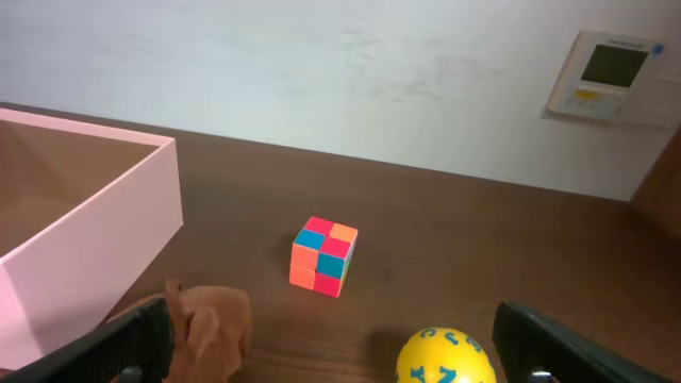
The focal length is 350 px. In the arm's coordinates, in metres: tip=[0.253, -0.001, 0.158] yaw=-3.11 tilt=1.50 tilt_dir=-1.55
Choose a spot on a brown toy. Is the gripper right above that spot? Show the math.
Brown toy: pixel (213, 325)
Where the gripper would land: below the image
Gap right in the image ≈ -0.062 m
Gap up in the image ≈ 0.082 m
Image right, in the arm's axes = (cos(yaw), sin(yaw)) = (cos(-3.11), sin(-3.11)) = (-1.000, -0.032)
Image up, in the arm's axes = (-sin(yaw), cos(yaw)) = (0.032, -1.000)
Move = gap right · image right + gap up · image up = -0.062 · (-1.000, -0.032) + 0.082 · (0.032, -1.000) = (0.065, -0.080) m
Goal = tip + move = (0.253, -0.001) + (0.065, -0.080) = (0.318, -0.081) m
Length of the move = √(0.065² + (-0.080)²) = 0.103 m
Lined up (within 0.02 m)? 0.103 ≥ 0.02, so no
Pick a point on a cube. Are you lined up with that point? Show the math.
Cube: pixel (324, 254)
Where the gripper would land: below the image
Gap right in the image ≈ 0.004 m
Gap up in the image ≈ 0.174 m
Image right, in the arm's axes = (cos(yaw), sin(yaw)) = (cos(-3.11), sin(-3.11)) = (-1.000, -0.032)
Image up, in the arm's axes = (-sin(yaw), cos(yaw)) = (0.032, -1.000)
Move = gap right · image right + gap up · image up = 0.004 · (-1.000, -0.032) + 0.174 · (0.032, -1.000) = (0.002, -0.174) m
Goal = tip + move = (0.253, -0.001) + (0.002, -0.174) = (0.255, -0.175) m
Length of the move = √(0.002² + (-0.174)²) = 0.174 m
Lined up (within 0.02 m)? 0.174 ≥ 0.02, so no
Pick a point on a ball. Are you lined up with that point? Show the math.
Ball: pixel (448, 360)
Where the gripper would land: below the image
Gap right in the image ≈ 0.085 m
Gap up in the image ≈ 0.070 m
Image right, in the arm's axes = (cos(yaw), sin(yaw)) = (cos(-3.11), sin(-3.11)) = (-1.000, -0.032)
Image up, in the arm's axes = (-sin(yaw), cos(yaw)) = (0.032, -1.000)
Move = gap right · image right + gap up · image up = 0.085 · (-1.000, -0.032) + 0.070 · (0.032, -1.000) = (-0.083, -0.073) m
Goal = tip + move = (0.253, -0.001) + (-0.083, -0.073) = (0.170, -0.074) m
Length of the move = √((-0.083)² + (-0.073)²) = 0.111 m
Lined up (within 0.02 m)? 0.111 ≥ 0.02, so no
